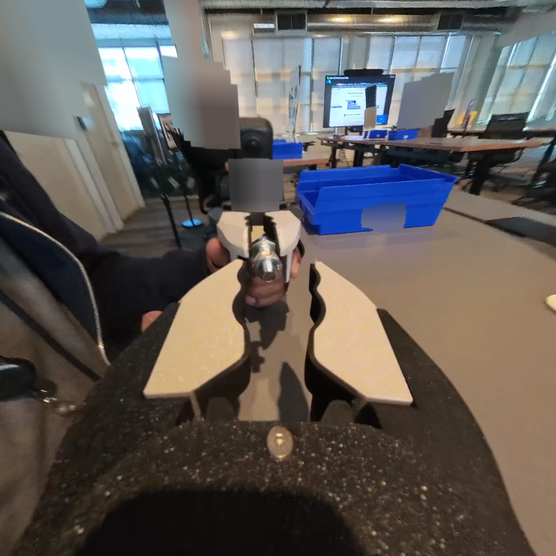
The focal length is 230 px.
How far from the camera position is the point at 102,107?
307.1 cm

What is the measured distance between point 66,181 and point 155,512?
3140 mm

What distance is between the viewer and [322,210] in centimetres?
46.7

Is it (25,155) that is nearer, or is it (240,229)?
(240,229)

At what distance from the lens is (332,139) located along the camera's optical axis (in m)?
4.131

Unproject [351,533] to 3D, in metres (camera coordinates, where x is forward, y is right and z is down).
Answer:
(0.039, 0.012, 0.043)

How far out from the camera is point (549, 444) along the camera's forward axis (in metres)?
0.167

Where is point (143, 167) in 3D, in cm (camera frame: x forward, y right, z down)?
(402.1, -232.4, -190.9)

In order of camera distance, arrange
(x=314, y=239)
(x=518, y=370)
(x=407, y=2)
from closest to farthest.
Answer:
(x=518, y=370) → (x=314, y=239) → (x=407, y=2)

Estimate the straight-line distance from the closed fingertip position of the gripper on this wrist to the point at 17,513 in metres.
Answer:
0.247

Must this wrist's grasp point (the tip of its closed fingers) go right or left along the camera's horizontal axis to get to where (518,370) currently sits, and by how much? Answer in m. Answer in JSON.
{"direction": "right", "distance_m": 0.224}

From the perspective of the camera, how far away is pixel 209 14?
4.596m

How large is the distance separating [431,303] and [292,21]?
6907 millimetres

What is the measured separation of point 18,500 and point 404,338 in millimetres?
274

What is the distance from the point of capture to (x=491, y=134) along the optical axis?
140.51 inches

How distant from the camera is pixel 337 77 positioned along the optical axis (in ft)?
16.282

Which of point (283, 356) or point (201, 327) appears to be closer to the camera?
point (201, 327)

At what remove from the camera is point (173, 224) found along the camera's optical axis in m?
1.779

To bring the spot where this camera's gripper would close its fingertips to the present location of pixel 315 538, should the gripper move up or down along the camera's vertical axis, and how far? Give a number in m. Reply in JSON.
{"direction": "down", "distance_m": 0.051}

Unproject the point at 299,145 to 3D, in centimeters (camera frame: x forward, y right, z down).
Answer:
(173.0, 16.0, -98.4)

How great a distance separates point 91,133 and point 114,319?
3559 millimetres

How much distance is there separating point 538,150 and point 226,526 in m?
7.367

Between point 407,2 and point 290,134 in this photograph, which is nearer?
point 290,134

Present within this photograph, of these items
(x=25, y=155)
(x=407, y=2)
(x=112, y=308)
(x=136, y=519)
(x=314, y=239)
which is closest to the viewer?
(x=136, y=519)

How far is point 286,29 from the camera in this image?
190.51 inches

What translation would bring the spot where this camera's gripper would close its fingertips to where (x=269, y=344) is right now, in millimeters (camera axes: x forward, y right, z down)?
(117, -10, 83)

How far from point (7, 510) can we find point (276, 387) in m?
0.199
